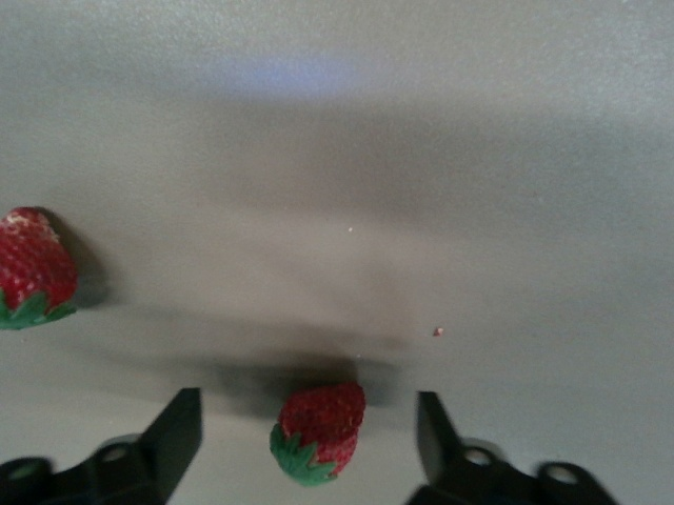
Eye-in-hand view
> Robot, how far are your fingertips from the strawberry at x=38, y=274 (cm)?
about 10.5 cm
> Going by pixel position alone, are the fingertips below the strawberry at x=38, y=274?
yes
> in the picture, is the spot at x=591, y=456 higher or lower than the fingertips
lower
